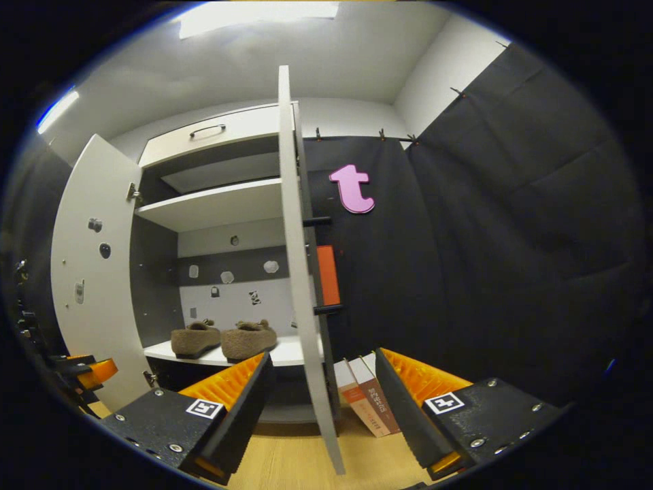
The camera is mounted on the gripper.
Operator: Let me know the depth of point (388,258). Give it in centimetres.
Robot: 99.4 centimetres
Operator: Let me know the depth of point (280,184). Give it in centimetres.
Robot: 53.8 centimetres
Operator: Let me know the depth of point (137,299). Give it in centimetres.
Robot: 43.3 centimetres
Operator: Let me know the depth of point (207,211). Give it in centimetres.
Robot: 61.2 centimetres
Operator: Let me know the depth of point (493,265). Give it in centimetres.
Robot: 67.5 centimetres
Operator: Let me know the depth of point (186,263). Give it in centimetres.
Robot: 72.4 centimetres
